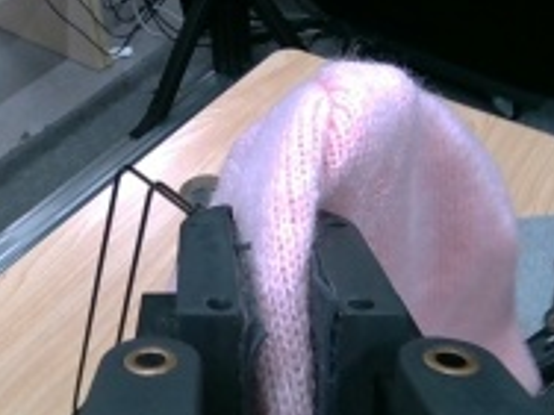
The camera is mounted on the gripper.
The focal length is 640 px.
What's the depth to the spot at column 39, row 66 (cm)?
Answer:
I'd estimate 181 cm.
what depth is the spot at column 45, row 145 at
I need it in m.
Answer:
Maybe 1.56 m.
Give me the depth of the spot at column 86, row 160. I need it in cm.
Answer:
I'd say 152 cm.
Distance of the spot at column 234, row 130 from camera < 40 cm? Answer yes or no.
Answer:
No
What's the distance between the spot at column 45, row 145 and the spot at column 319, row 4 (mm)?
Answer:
Around 801 mm, point to point.
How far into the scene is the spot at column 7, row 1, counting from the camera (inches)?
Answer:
Its depth is about 73 in.
